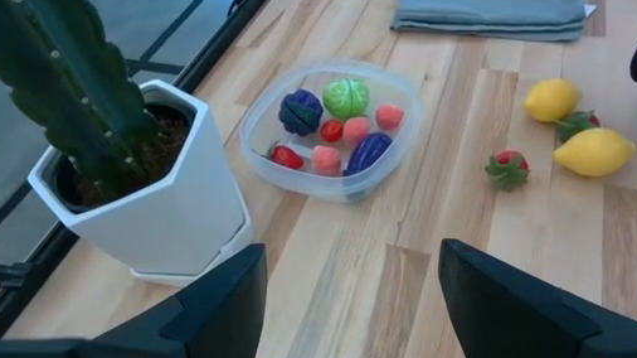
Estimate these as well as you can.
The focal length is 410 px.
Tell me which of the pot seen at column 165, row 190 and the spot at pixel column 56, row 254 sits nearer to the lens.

the pot seen at column 165, row 190

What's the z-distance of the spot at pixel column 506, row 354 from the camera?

approx. 7.5 centimetres

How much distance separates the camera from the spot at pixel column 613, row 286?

approx. 31.8 centimetres

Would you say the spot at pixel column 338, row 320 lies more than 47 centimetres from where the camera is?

no

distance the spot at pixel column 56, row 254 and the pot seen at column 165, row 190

approx. 23.5 centimetres

